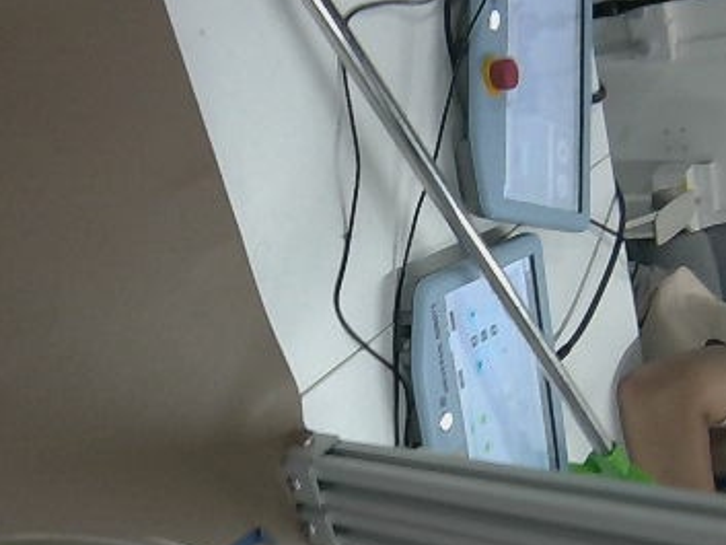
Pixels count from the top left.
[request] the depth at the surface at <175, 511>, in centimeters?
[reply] Depth: 48.3 centimeters.
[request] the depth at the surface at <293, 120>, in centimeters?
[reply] Depth: 70.6 centimeters.
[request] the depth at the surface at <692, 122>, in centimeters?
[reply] Depth: 232.6 centimeters.
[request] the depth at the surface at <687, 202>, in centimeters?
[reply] Depth: 165.7 centimeters.
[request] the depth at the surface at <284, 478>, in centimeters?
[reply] Depth: 54.2 centimeters.
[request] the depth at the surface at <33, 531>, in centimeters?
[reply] Depth: 41.9 centimeters.
